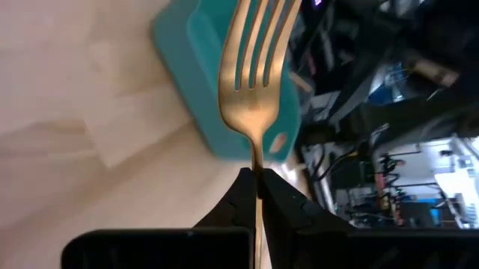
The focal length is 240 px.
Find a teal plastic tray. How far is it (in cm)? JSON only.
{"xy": [183, 40], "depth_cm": 21.6}
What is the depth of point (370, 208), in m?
4.049
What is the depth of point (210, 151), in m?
0.288
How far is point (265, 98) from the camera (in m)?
0.109
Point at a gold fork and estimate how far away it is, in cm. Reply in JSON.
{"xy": [248, 104], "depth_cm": 10.6}
